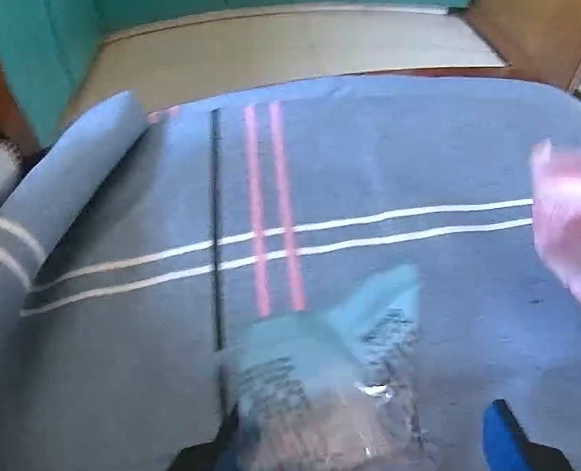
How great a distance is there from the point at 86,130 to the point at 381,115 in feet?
0.465

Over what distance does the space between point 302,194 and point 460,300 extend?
0.079 metres

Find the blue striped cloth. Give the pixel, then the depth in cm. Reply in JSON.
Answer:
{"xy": [421, 175], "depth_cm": 18.6}

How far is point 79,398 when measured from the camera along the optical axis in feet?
0.436

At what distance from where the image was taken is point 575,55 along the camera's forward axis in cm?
83.1

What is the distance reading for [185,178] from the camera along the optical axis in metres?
0.189

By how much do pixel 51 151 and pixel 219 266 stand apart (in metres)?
0.091

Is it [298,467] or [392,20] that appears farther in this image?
[392,20]

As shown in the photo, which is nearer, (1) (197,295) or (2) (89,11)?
(1) (197,295)

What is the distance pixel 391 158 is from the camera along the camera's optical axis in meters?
0.191

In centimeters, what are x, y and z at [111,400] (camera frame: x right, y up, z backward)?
(-6.5, -5.4, -13.3)

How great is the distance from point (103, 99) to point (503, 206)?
108.1cm

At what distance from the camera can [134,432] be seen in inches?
4.96

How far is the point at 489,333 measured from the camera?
5.60 inches

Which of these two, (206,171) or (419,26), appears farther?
(419,26)

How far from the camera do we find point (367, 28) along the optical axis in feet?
3.954

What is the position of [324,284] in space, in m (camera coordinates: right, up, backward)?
(0.013, -0.018, -0.158)

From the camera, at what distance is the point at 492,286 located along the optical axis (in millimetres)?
153

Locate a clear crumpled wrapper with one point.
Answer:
(327, 410)
